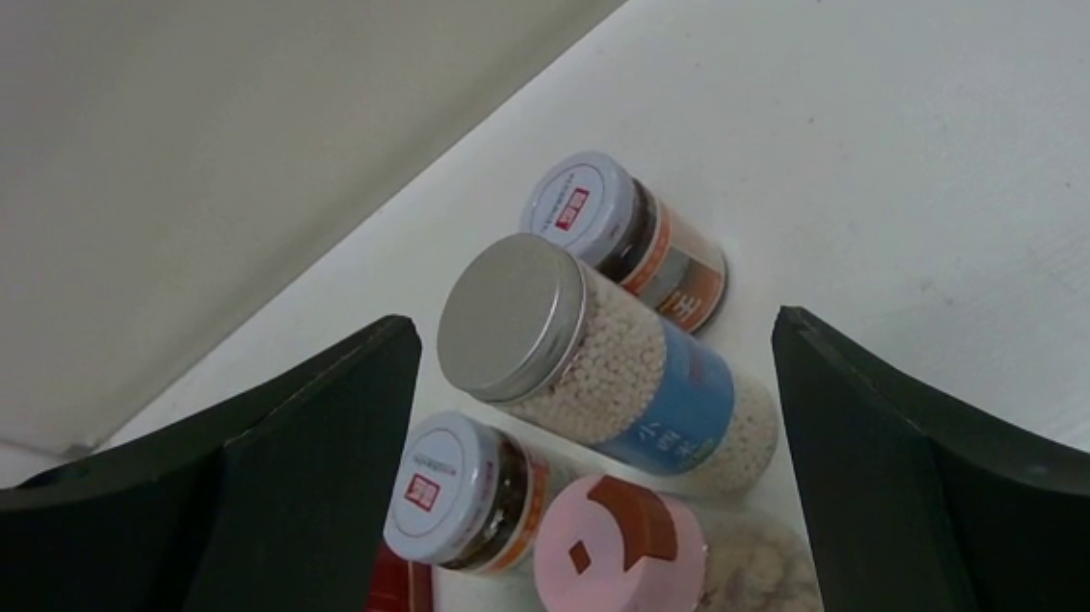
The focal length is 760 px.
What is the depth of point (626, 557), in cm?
22.8
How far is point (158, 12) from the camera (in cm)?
53.4
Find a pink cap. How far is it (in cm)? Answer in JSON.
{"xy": [619, 545], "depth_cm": 23.1}
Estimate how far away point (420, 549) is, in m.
0.301
